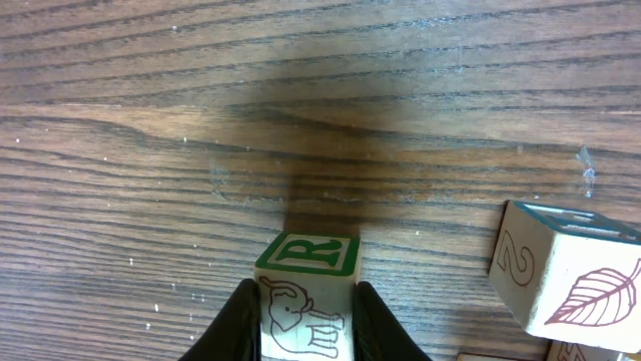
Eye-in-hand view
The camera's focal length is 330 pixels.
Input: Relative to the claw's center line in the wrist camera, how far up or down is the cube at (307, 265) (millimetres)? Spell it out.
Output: Eleven millimetres up.
